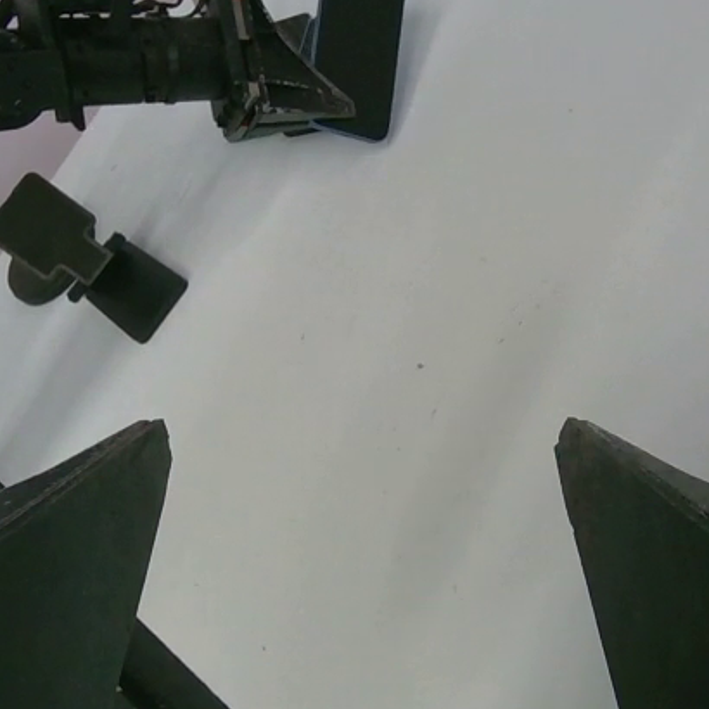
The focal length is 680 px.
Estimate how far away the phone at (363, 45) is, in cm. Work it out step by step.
Real size: about 7.4 cm
Endpoints: (310, 39), (397, 50)
Size in the image = sqrt((397 - 310)^2 + (50 - 39)^2) = 88 px
Distance from the camera = focal length * real size / size in the image = 680 * 7.4 / 88 = 57.2 cm
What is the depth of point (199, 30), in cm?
46.6
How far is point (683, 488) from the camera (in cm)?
10.1
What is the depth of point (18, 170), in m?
0.825
